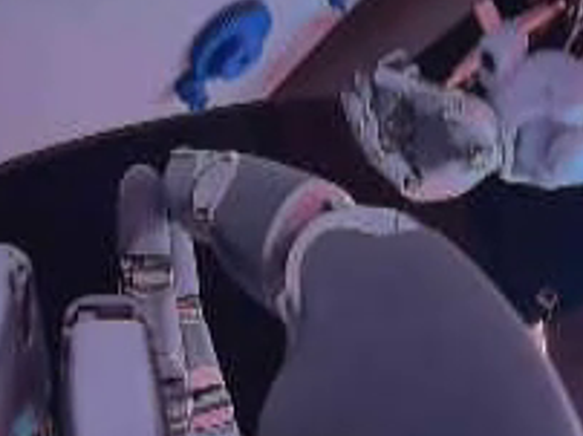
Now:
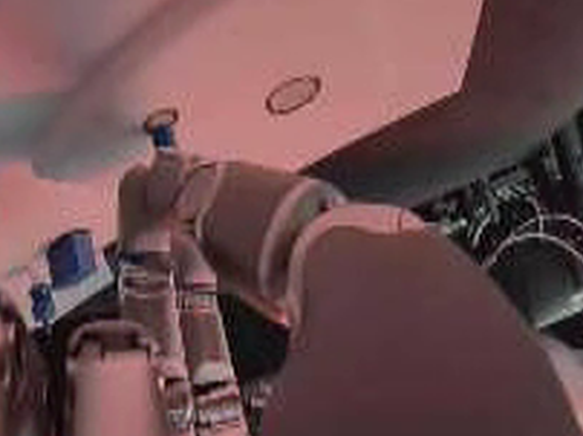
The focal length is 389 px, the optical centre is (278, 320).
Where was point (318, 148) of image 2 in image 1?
out of view
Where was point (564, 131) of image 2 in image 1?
out of view
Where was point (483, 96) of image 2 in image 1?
out of view
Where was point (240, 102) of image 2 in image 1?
out of view
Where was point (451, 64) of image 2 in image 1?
out of view
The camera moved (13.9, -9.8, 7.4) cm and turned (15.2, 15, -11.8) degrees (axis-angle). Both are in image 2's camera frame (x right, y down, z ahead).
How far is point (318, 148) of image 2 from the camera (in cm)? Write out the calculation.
Match in image 1: out of view, so can't triangulate
Depth: about 22.3 cm
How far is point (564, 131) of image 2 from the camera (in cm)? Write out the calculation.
Match in image 1: out of view, so can't triangulate
Depth: about 47.6 cm
